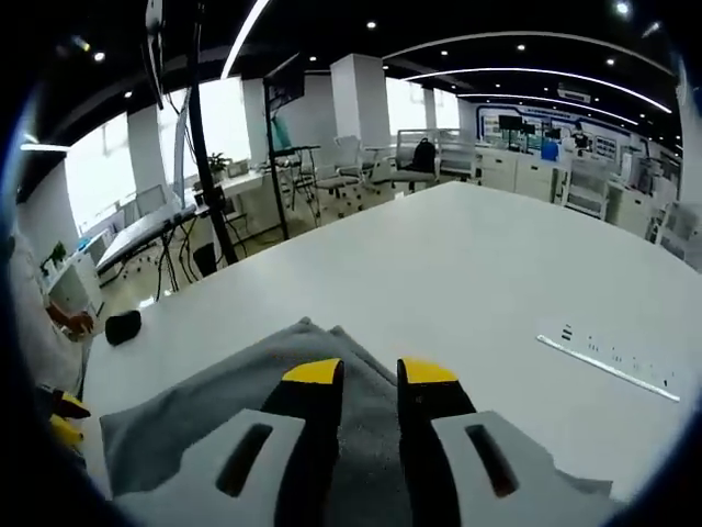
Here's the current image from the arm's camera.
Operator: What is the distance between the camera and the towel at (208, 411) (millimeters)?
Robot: 143 mm
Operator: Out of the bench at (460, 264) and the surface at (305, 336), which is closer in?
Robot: the surface at (305, 336)
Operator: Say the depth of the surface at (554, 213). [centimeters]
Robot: 48.2 cm
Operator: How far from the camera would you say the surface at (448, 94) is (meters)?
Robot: 5.204 m
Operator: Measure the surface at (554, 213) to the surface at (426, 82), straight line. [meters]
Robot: 6.303 m
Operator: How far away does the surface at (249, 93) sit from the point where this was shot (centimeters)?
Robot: 328.8 cm
